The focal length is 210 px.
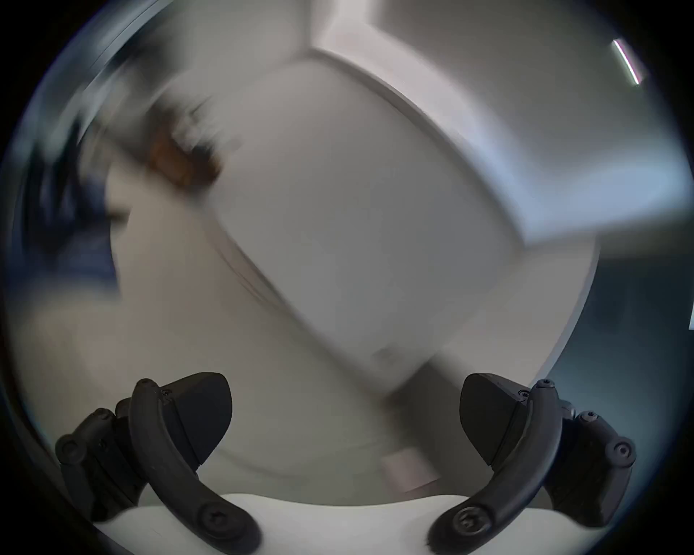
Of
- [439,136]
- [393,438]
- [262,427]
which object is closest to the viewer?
[262,427]

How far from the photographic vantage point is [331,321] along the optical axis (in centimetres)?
144.2

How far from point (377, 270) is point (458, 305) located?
721 millimetres

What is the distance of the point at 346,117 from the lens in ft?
4.668

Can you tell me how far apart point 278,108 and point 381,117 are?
0.947 meters

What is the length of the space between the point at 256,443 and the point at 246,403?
127 millimetres

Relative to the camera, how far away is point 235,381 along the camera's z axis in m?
0.495

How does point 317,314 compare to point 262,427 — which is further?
point 317,314

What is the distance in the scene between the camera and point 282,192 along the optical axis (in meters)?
1.415

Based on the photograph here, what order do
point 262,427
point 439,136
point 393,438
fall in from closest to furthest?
point 262,427, point 393,438, point 439,136

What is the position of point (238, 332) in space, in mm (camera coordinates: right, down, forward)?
(-422, 212, 706)

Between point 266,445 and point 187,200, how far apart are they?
1.935 meters

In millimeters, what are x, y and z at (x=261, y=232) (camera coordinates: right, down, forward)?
(-640, -338, 1418)

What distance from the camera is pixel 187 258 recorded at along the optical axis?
2.444 ft

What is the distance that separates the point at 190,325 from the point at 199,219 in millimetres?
1016

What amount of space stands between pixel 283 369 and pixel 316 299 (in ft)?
2.411

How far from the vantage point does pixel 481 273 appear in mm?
1457

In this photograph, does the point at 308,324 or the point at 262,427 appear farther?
the point at 308,324

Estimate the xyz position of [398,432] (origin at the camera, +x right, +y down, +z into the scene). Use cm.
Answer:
(26.0, 78.5, 82.5)

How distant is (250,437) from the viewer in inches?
14.25

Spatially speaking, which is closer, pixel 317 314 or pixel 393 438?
pixel 393 438

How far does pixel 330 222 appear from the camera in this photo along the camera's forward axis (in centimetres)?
142.9

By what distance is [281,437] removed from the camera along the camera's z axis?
0.428m
